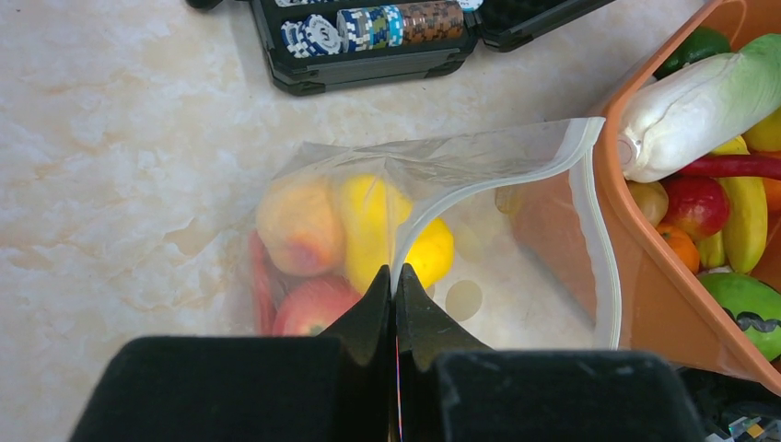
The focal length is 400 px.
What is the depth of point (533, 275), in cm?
42.1
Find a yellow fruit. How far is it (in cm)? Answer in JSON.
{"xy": [763, 135], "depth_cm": 44.8}
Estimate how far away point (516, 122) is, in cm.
46.5
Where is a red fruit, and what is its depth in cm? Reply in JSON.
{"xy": [698, 211], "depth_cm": 40.8}
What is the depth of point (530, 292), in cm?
41.7
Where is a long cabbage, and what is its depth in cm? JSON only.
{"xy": [704, 105], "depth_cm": 30.1}
